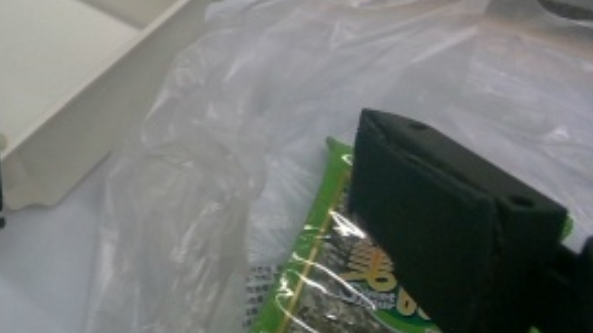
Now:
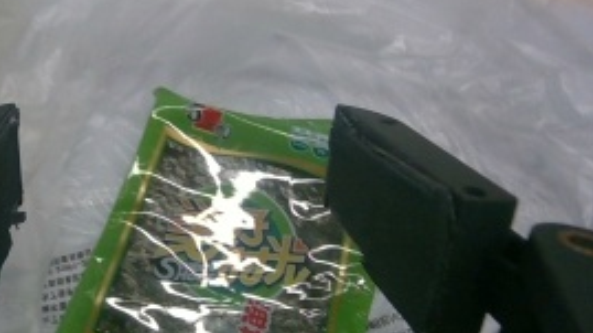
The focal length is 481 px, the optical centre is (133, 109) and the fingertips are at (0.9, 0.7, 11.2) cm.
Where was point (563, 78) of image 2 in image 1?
out of view
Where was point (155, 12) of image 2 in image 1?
[350, 70]
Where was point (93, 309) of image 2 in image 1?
[283, 317]
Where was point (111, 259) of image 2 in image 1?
[298, 276]
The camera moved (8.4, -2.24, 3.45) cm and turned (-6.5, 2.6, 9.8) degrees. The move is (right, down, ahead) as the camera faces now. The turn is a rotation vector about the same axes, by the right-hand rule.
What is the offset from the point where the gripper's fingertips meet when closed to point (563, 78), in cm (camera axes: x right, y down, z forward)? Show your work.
Same point in image 1: out of view, so can't triangulate
Depth by eye ≈ 18.0 cm
Right of the camera ≈ 16.3 cm
Down from the camera ≈ -1.2 cm
From the fingertips = (right, down, depth) − fingertips = (16.3, -1.2, 18.0) − (0.9, 0.7, 11.2) = (15.4, -1.9, 6.8) cm
Is that point where the fingertips would close? no
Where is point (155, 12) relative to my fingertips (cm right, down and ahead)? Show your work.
Same point in image 1: (350, 70)
Lens distortion: small
Corrected for the turn = (350, 70) rotated by (6.5, -2.6, -9.8) degrees = (314, -19)
Disparity in x = 314 − 155 = 159 px
Pixels from centre = 314 − 133 = 181 px
Depth = (focal length × move right − pixels from centre × move ahead) ÷ disparity = (481 × 8.4 − 181 × 3.45) ÷ 159 = (4040.4 − 624.45) ÷ 159 = 3415.95 ÷ 159 = 21.5 cm
Right of the camera = (x − centre x) × depth ÷ focal length = (155 − 133) × 21.5 ÷ 481 = 1.0 cm
Down from the camera = (y − centre y) × depth ÷ focal length = (12 − 109) × 21.5 ÷ 481 = -4.3 cm
From the fingertips = (right, down, depth) − fingertips = (1.0, -4.3, 21.5) − (0.9, 0.7, 11.2) = (0.1, -5.0, 10.3) cm
Is that point where the fingertips would close? no
